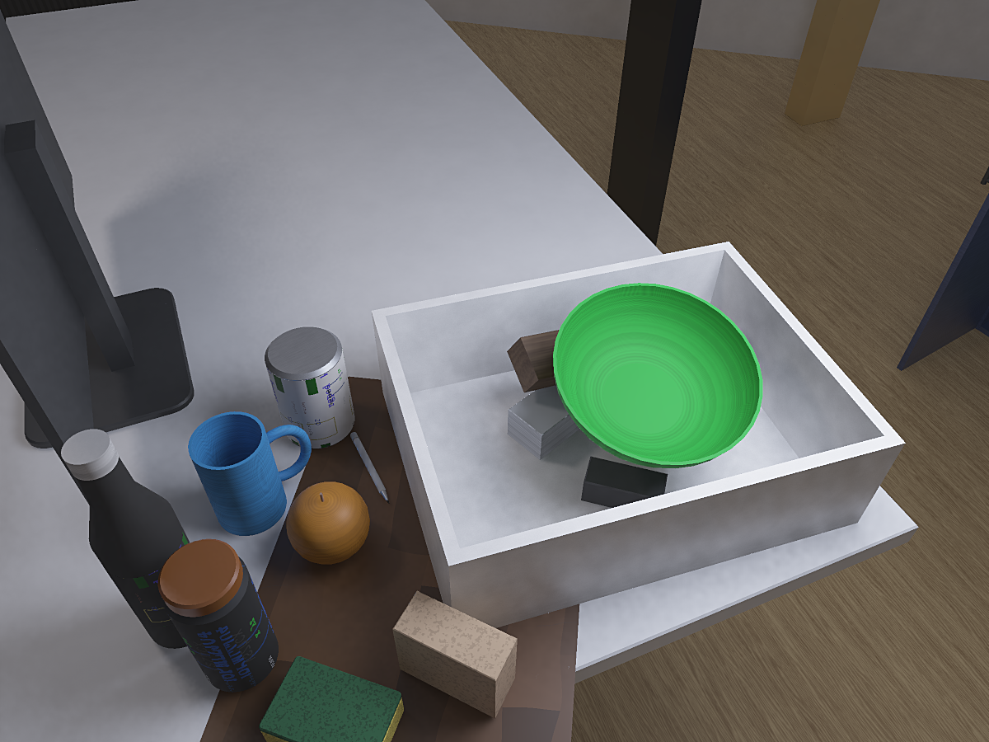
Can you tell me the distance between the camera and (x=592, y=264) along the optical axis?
1.026 metres

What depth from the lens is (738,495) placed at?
634mm

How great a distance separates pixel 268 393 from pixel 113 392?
0.165m

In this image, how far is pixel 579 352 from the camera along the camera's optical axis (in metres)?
0.746

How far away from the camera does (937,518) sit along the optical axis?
160.8 cm

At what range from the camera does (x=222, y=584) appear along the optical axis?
1.771 feet

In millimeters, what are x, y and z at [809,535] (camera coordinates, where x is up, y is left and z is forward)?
(-155, -296, 730)

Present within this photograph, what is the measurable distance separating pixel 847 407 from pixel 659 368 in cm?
17.2

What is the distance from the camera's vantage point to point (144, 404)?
833 mm

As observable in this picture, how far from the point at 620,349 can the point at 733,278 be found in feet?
0.570

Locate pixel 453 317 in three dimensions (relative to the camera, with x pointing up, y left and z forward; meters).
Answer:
(0.055, 0.042, 0.798)

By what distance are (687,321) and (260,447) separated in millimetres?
418

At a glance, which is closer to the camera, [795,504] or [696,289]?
[795,504]

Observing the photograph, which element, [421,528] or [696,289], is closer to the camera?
[421,528]

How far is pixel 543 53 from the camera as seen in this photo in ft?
10.497

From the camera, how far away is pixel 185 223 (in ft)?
3.566

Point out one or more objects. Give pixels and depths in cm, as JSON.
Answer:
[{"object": "bowl", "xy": [657, 375], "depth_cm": 76.0}, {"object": "mug", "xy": [249, 481], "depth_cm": 68.1}]
